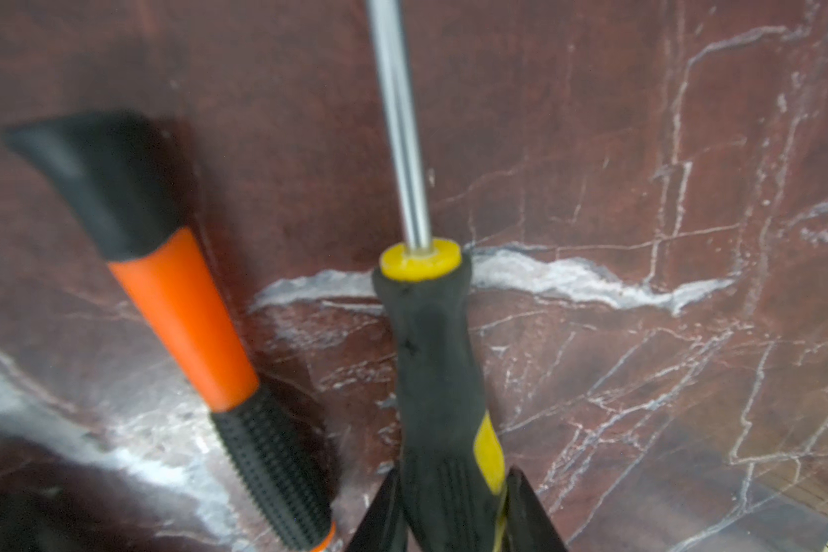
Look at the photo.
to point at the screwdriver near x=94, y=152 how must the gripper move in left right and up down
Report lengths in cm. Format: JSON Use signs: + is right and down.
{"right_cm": -5.1, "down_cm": -8.3}
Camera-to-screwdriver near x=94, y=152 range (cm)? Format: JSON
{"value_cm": 4.7}
